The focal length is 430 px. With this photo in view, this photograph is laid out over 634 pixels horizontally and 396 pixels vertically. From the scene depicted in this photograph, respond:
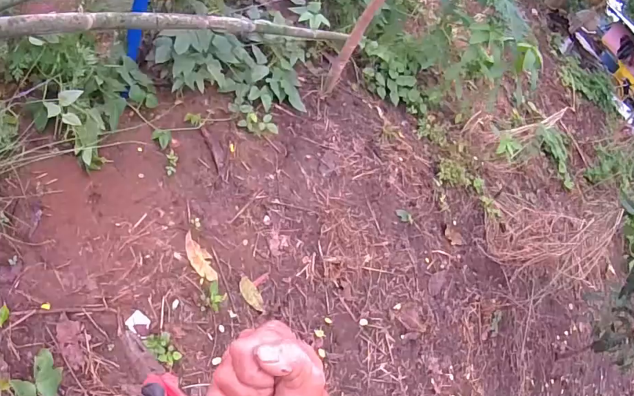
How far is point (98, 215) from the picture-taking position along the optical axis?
4.007 ft

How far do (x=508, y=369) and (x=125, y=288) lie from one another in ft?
6.42

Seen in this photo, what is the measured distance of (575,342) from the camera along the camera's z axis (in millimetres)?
2556

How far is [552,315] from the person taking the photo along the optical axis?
2407 millimetres

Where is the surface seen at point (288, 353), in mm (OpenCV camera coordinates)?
(-17, 102, 267)

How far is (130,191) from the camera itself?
1.31 meters

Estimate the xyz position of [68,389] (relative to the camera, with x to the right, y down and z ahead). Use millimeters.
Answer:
(-670, 515, 930)

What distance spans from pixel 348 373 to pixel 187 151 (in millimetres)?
999

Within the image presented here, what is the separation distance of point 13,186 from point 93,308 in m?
0.47

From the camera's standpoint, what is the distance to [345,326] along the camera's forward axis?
5.045 ft

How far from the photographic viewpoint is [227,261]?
56.13 inches

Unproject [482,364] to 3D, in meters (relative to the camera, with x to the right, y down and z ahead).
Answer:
(0.866, 0.763, 1.900)

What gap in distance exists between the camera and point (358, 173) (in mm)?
1964

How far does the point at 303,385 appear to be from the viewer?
0.27 meters

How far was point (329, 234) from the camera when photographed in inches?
67.29
